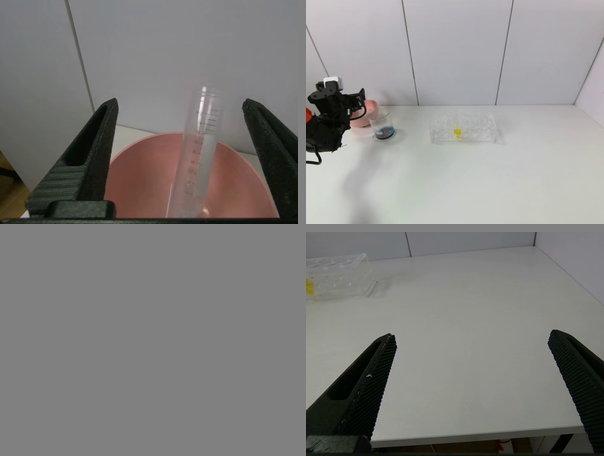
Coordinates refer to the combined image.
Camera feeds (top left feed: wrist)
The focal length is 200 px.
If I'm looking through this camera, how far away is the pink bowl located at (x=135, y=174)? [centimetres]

Roughly 22.5cm from the viewpoint.

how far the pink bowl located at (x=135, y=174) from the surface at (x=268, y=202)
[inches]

Around 5.2in.

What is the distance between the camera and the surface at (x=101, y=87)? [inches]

The depth is 12.6in.

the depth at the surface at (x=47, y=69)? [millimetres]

The surface at (x=47, y=69) sits about 338mm away.

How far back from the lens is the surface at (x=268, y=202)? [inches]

I'd say 6.1in.

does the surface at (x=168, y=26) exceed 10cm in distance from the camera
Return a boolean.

true

